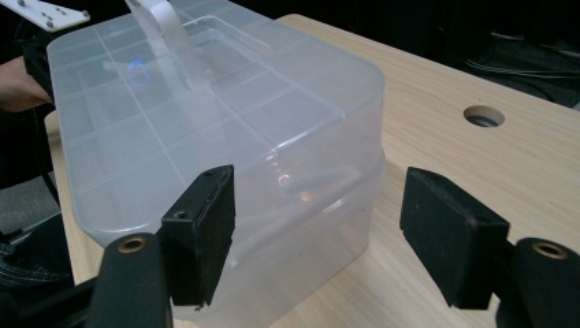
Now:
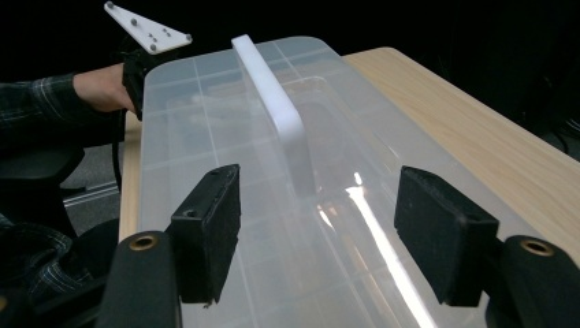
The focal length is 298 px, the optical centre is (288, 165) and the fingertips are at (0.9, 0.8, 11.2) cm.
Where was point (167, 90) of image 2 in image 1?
[74, 57]
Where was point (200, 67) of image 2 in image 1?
[99, 32]
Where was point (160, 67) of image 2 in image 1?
[60, 38]
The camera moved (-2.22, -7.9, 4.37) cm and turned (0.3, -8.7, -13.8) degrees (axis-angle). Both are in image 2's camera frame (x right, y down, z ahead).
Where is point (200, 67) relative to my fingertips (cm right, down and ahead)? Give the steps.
Same point in image 1: (99, 32)
Lens distortion: small
Without the rotation = (99, 32) rotated by (-0.3, 8.7, 13.8) degrees = (190, 10)
Parallax in y = 10 - 67 = -57 px
Pixels from centre = 10 - 165 = -155 px
Depth = (focal length · move down - pixels from centre · move ahead) / parallax = (298 · (-7.9) - (-155) · 4.37) / (-57) = (-2354.2 - (-677.35)) / (-57) = -1676.85 / (-57) = 29.4 cm
Right of the camera = (x - centre x) · depth / focal length = (200 - 288) · 29.4 / 298 = -8.7 cm
Down from the camera = (y - centre y) · depth / focal length = (67 - 165) · 29.4 / 298 = -9.7 cm
From the fingertips = (right, down, depth) - fingertips = (-8.7, -9.7, 29.4) - (0.9, 0.8, 11.2) = (-9.6, -10.5, 18.2) cm
Would the fingertips close on that exact spot? no
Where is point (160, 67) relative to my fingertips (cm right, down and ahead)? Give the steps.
Same point in image 1: (60, 38)
Lens distortion: small
Without the rotation = (60, 38) rotated by (-0.3, 8.7, 13.8) degrees = (157, 10)
Parallax in y = 10 - 67 = -57 px
Pixels from centre = 10 - 165 = -155 px
Depth = (focal length · move down - pixels from centre · move ahead) / parallax = (298 · (-7.9) - (-155) · 4.37) / (-57) = (-2354.2 - (-677.35)) / (-57) = -1676.85 / (-57) = 29.4 cm
Right of the camera = (x - centre x) · depth / focal length = (160 - 288) · 29.4 / 298 = -12.6 cm
Down from the camera = (y - centre y) · depth / focal length = (67 - 165) · 29.4 / 298 = -9.7 cm
From the fingertips = (right, down, depth) - fingertips = (-12.6, -9.7, 29.4) - (0.9, 0.8, 11.2) = (-13.5, -10.5, 18.2) cm
Would the fingertips close on that exact spot? no
